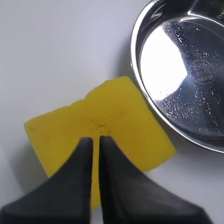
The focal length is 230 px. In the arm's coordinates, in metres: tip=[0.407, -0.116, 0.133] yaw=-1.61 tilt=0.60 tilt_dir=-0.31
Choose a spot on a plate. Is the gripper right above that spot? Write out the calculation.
Plate: at (134, 52)
Spot straight below the gripper: (70, 157)
Gap right in the image: about 0.074 m
Gap up in the image: about 0.128 m
Image right, in the arm's axes = (cos(yaw), sin(yaw)) = (cos(-1.61), sin(-1.61)) = (-0.039, -0.999)
Image up, in the arm's axes = (-sin(yaw), cos(yaw)) = (0.999, -0.039)
Move = gap right * image right + gap up * image up = 0.074 * (-0.039, -0.999) + 0.128 * (0.999, -0.039) = (0.125, -0.079) m
Goal = tip + move = (0.407, -0.116) + (0.125, -0.079) = (0.532, -0.195) m
Distance to move = sqrt(0.125^2 + (-0.079)^2) = 0.148 m
Lined up (within 0.02 m)? 0.148 >= 0.02, so no
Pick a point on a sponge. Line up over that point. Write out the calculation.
Sponge: at (132, 126)
Spot straight below the gripper: (70, 157)
Gap right in the image: about 0.058 m
Gap up in the image: about 0.031 m
Image right, in the arm's axes = (cos(yaw), sin(yaw)) = (cos(-1.61), sin(-1.61)) = (-0.039, -0.999)
Image up, in the arm's axes = (-sin(yaw), cos(yaw)) = (0.999, -0.039)
Move = gap right * image right + gap up * image up = 0.058 * (-0.039, -0.999) + 0.031 * (0.999, -0.039) = (0.029, -0.059) m
Goal = tip + move = (0.407, -0.116) + (0.029, -0.059) = (0.436, -0.175) m
Distance to move = sqrt(0.029^2 + (-0.059)^2) = 0.066 m
Lined up before moving (within 0.02 m)? 0.066 >= 0.02, so no
